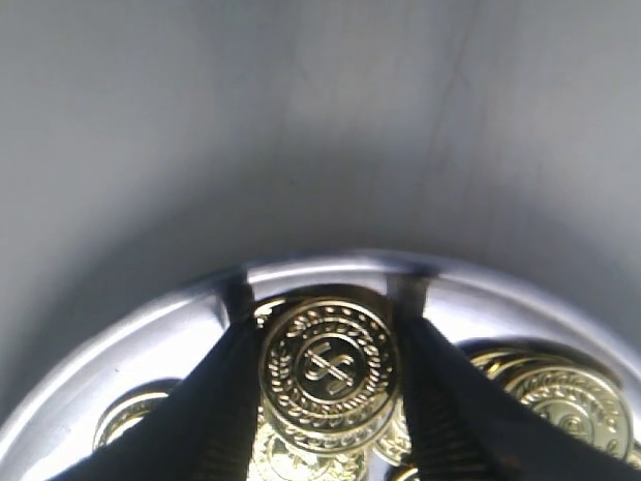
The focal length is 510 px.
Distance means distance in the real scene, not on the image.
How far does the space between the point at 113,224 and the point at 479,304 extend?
0.293 ft

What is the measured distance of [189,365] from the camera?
0.416ft

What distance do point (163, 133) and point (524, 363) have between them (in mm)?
102

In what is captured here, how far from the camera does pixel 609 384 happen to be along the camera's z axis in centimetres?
12.3

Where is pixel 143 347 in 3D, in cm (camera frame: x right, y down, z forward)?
(-4.2, 2.5, 12.2)

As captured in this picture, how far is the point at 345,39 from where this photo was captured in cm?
11.7

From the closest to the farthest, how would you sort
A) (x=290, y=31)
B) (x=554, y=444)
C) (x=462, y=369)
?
(x=554, y=444), (x=462, y=369), (x=290, y=31)

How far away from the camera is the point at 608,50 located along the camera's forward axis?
121 mm

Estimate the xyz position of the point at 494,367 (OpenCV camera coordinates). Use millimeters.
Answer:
(42, 30, 125)

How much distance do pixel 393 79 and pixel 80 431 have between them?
0.12 meters

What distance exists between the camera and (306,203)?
124mm

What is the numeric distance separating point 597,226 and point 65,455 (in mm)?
144

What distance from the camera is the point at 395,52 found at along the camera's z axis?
11.9 cm

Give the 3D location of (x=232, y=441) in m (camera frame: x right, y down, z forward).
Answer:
(-0.016, 0.036, 0.093)

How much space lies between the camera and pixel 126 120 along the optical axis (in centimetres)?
11.9

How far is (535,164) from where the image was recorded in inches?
4.93

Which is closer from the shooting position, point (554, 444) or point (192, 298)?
point (554, 444)

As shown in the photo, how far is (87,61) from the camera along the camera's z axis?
4.56 inches

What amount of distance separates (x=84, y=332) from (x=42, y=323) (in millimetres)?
12

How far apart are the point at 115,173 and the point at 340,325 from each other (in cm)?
6.4

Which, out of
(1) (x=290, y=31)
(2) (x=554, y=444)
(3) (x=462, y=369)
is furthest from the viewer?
(1) (x=290, y=31)

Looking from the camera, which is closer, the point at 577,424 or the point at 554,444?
the point at 554,444
